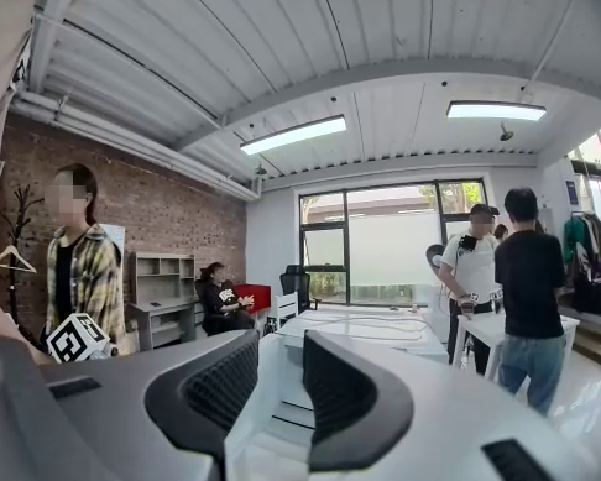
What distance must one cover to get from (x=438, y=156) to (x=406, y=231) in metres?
1.430

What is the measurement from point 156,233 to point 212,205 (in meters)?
1.190

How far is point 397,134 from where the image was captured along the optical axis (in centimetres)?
229.0

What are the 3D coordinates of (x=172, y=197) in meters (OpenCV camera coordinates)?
(-1.855, -0.638, 2.322)

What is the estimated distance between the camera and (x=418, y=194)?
3161 millimetres

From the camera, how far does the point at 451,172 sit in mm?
2706

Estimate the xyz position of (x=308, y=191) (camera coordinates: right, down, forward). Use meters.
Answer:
(0.171, -1.007, 3.736)

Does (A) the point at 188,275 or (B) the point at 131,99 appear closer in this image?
(B) the point at 131,99

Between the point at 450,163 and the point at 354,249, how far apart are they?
227.5 centimetres

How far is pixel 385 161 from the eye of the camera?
9.866ft

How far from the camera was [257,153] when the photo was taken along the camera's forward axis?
2826 millimetres

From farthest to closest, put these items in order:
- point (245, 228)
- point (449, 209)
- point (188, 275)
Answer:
1. point (245, 228)
2. point (449, 209)
3. point (188, 275)

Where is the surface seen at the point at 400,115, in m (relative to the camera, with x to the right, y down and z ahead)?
(1.245, -1.514, 1.919)

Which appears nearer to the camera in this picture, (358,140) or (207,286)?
(207,286)

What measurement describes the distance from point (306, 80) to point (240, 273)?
3441mm

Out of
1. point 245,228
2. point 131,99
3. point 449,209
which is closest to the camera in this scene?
point 131,99

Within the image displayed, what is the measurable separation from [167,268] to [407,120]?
3.720 metres

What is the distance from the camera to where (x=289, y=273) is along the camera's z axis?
3.163m

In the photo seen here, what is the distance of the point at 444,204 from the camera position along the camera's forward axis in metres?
2.956

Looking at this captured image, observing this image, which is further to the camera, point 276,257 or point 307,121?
point 276,257

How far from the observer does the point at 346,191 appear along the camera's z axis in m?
3.604

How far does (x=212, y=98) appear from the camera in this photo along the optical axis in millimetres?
1569

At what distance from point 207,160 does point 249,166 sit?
76.8 cm
